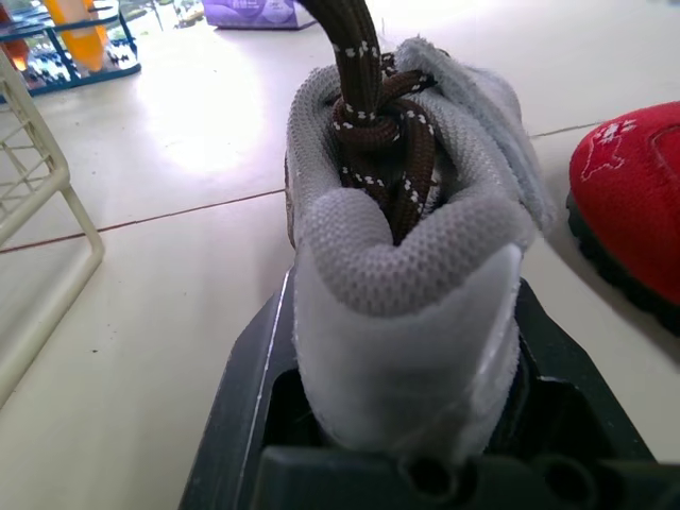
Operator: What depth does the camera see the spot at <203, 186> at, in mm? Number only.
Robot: 200
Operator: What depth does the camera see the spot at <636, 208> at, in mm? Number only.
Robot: 117
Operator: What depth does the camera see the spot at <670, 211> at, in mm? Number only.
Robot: 110
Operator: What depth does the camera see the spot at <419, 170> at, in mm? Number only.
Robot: 66
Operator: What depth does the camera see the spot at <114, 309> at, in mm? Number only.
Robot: 136
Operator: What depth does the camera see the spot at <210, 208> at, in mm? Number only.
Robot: 181
